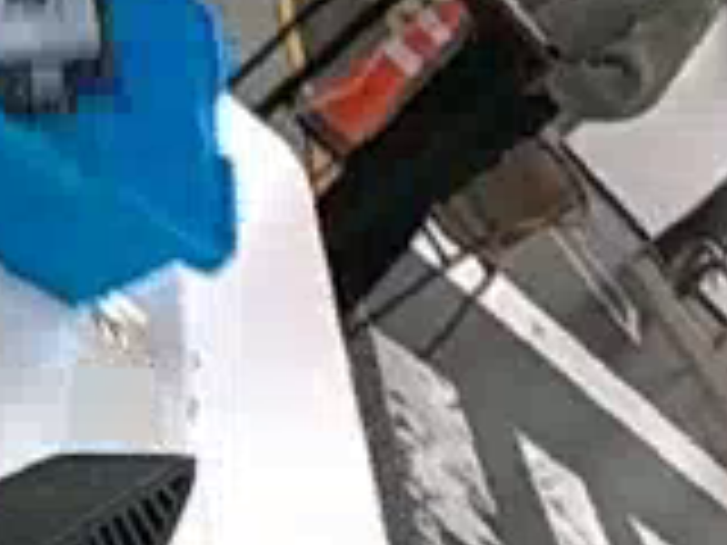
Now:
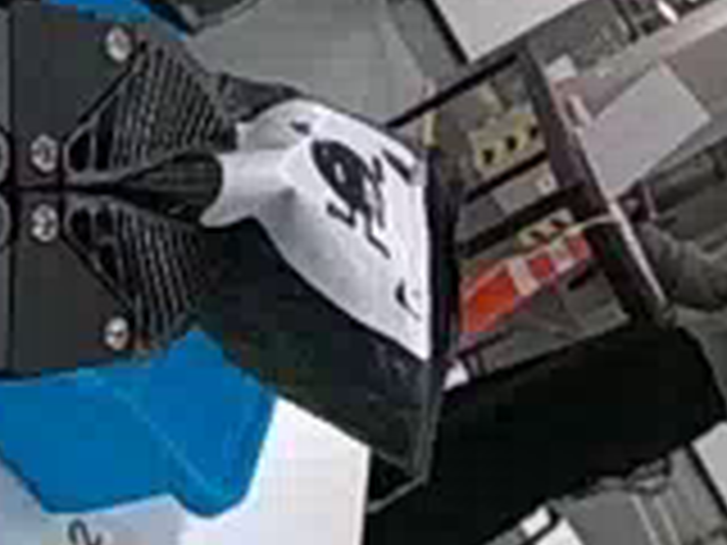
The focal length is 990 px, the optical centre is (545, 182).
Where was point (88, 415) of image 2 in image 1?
[77, 208]
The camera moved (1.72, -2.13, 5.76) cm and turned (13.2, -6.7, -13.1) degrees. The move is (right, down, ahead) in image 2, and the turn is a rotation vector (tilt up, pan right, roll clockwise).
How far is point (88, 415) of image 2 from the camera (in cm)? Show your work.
In image 1: (77, 208)
Lens distortion: small
With the camera's turn undone = (77, 208) rotated by (-13.2, 6.7, 13.1) degrees = (184, 340)
Shift in x = 184 - 88 = 96 px
Pixels from centre = 184 - 545 = -361 px
Depth = (focal length * move right - pixels from centre * move ahead) / shift = (990 * 1.72 - (-361) * 5.76) / 96 = (1702.8 - (-2079.36)) / 96 = 3782.16 / 96 = 39.4 cm
